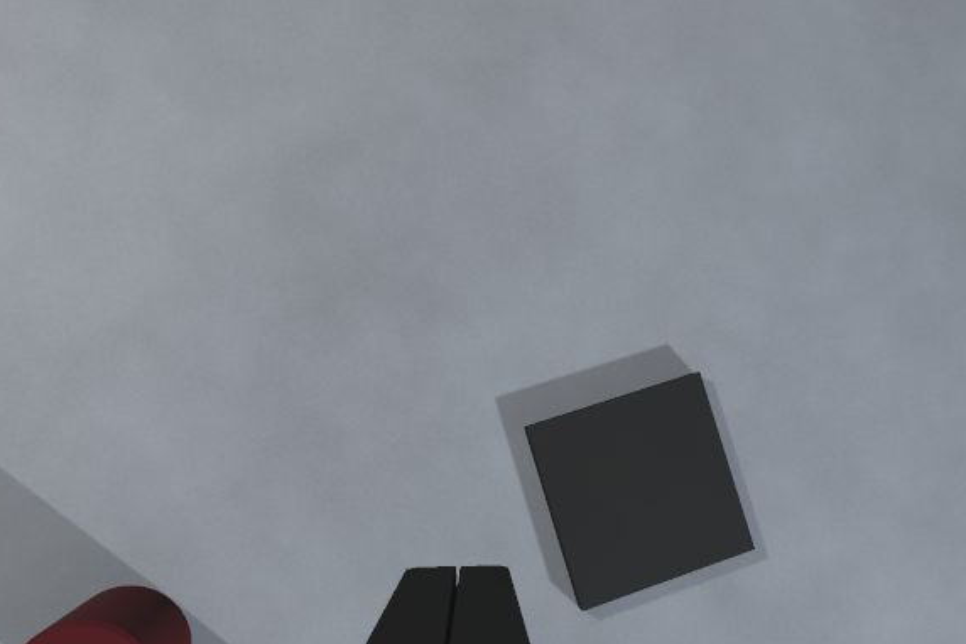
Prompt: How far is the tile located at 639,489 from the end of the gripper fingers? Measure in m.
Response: Roughly 0.149m

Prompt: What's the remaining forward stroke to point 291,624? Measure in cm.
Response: Roughly 9.9cm

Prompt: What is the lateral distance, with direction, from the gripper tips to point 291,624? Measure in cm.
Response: Left 5.1cm

